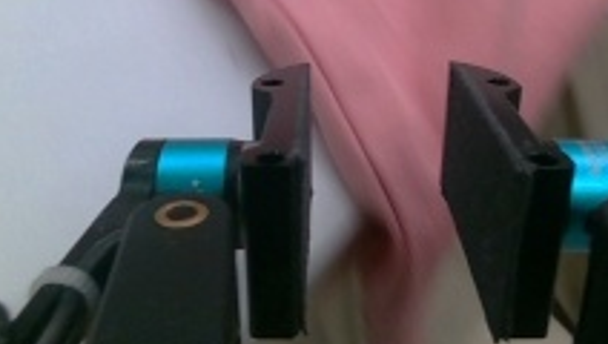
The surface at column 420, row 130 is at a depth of 5 inches.
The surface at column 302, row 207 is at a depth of 3 inches.
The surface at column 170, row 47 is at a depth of 6 inches.
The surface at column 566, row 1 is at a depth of 7 inches.
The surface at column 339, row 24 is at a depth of 6 inches.
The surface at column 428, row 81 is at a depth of 6 inches.
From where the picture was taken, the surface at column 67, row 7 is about 6 inches away.
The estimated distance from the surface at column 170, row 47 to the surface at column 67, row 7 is 1 inch.
